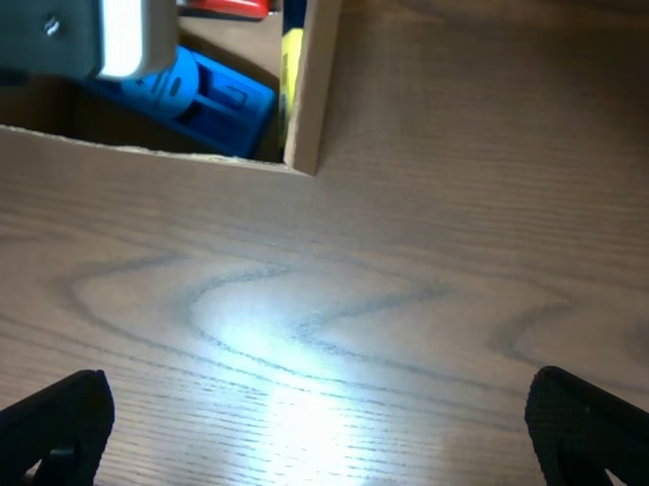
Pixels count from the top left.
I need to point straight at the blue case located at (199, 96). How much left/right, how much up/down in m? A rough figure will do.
left 0.08, then up 0.04
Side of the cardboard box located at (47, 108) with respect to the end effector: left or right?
left
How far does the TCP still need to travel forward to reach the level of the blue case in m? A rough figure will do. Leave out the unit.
0.23
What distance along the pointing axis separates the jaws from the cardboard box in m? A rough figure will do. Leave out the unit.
0.24
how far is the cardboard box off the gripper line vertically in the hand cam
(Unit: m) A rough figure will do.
up 0.03
